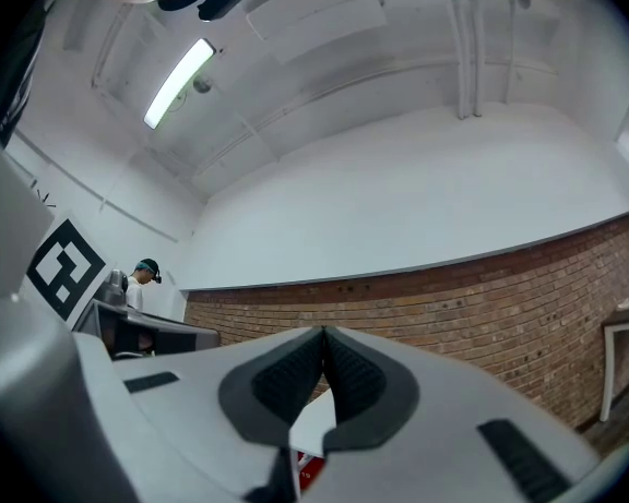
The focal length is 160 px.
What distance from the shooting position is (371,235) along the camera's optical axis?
1.013m

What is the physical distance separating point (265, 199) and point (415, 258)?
61.58 inches

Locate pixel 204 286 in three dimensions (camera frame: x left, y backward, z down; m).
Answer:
(1.258, -1.705, 0.404)

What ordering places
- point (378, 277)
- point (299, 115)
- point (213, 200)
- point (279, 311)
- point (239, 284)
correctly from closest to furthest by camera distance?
point (378, 277), point (279, 311), point (239, 284), point (299, 115), point (213, 200)

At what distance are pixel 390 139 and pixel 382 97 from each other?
0.566 m

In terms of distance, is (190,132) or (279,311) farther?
(190,132)

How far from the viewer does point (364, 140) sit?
56.17 inches

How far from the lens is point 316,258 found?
114.6 cm

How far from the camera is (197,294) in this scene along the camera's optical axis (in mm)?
2009

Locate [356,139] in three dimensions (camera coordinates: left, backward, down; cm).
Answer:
(-42.8, -148.8, -117.7)

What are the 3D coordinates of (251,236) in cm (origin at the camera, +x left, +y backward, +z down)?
(62.6, -159.8, -15.0)

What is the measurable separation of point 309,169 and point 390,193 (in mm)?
918

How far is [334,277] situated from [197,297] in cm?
202.8

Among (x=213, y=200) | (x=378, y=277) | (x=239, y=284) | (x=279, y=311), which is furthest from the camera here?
(x=213, y=200)

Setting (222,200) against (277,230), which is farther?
(222,200)

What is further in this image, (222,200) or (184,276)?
(222,200)

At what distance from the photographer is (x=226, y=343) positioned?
142.7 cm

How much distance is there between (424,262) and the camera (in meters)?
0.800

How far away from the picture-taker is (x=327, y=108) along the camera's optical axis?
1460 millimetres

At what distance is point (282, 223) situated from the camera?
145.5cm

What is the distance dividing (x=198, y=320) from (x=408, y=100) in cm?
354.3

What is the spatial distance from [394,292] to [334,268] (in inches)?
16.01

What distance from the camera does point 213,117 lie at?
158.6 centimetres
